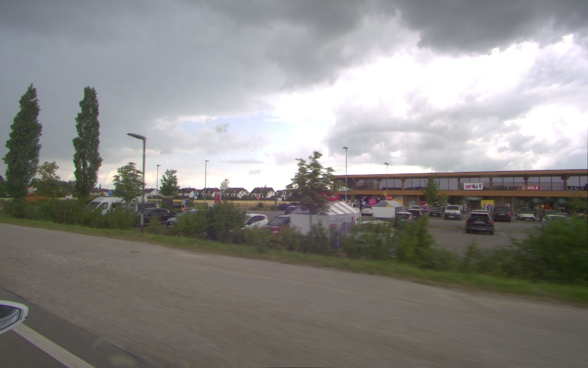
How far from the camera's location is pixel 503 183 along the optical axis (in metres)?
60.4

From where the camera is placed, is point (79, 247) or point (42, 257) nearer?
point (42, 257)

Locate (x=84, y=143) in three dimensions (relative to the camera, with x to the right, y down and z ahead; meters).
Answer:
(-30.50, -6.43, 43.79)

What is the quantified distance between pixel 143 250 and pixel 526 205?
66615 millimetres

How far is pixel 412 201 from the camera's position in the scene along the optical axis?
62.6 meters

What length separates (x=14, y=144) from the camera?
38390 mm

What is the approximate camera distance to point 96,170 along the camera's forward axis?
144 ft

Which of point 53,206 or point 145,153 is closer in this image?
point 145,153

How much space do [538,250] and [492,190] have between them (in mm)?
54552

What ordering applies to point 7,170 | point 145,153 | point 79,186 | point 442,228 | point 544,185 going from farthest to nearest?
point 544,185 → point 79,186 → point 7,170 → point 442,228 → point 145,153

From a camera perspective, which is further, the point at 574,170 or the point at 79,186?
the point at 574,170

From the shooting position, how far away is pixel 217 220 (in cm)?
1347

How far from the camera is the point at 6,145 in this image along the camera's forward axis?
37.9 meters

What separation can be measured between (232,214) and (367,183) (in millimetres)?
64528

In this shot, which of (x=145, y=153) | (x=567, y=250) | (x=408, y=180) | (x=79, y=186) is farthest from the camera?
(x=408, y=180)

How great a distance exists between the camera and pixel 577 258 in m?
7.22

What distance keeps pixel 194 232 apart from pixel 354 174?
2463 inches

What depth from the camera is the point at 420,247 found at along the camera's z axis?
35.3 feet

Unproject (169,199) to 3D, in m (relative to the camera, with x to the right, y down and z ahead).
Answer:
(-19.11, 1.43, 46.06)

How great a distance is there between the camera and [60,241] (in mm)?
10688

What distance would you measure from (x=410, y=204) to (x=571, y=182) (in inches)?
1357

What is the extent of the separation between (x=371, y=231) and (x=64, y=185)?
3067 cm

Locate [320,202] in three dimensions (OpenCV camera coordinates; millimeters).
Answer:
(1201, 561, 13837)
